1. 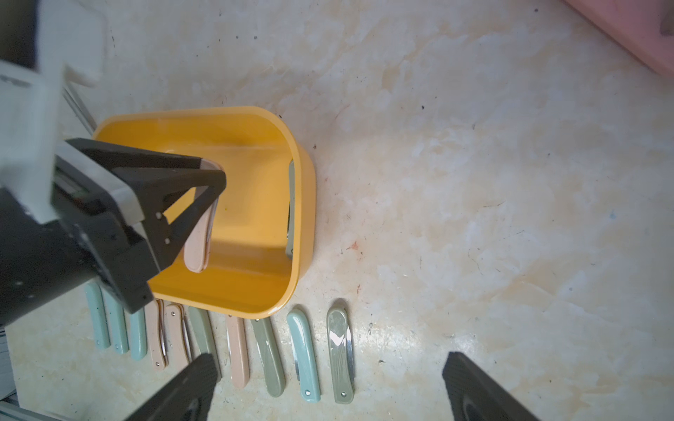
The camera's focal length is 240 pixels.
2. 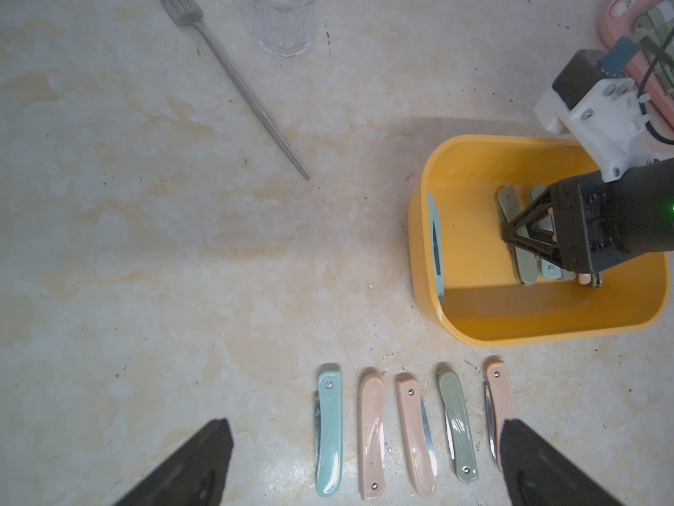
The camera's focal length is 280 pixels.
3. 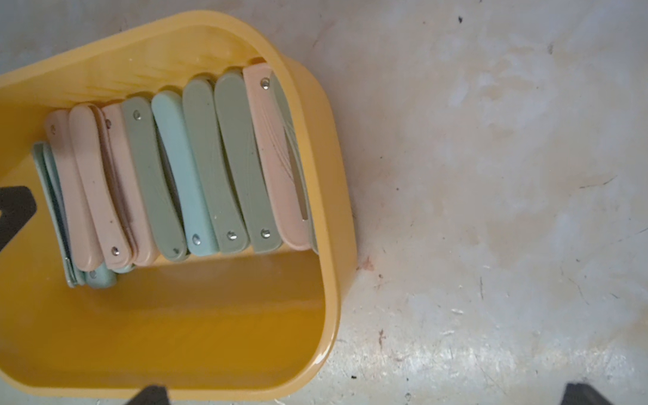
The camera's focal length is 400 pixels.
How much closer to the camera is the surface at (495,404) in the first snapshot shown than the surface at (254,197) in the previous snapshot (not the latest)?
201 mm

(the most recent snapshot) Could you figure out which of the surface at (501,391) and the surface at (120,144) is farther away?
the surface at (120,144)

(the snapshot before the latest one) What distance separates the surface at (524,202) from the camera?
297 mm

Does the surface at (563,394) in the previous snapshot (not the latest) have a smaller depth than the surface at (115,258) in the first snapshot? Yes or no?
no

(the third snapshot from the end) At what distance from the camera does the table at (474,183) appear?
199 mm

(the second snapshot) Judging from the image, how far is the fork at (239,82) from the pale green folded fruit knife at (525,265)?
325 mm

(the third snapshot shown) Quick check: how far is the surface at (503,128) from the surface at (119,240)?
245 mm

